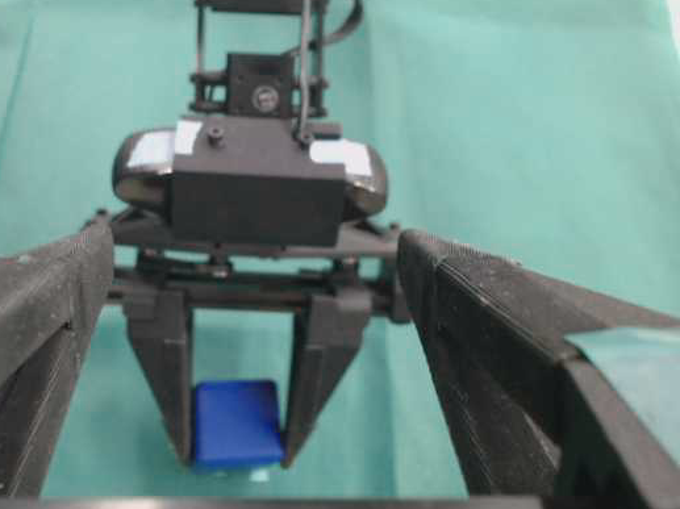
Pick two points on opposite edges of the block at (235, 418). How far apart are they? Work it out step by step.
Actual size: about 4.2 cm
Opposite edges: (235, 380), (237, 469)
Size in the image = sqrt((237 - 235)^2 + (469 - 380)^2) = 89 px
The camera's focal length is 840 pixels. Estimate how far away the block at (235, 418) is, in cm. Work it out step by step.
Depth = focal length * actual size / size in the image = 840 * 4.2 / 89 = 39.6 cm
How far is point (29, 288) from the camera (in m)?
0.120
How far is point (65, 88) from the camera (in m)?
0.557
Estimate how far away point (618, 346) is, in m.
0.098
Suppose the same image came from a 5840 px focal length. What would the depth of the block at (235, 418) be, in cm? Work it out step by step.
Depth = focal length * actual size / size in the image = 5840 * 4.2 / 89 = 275.6 cm
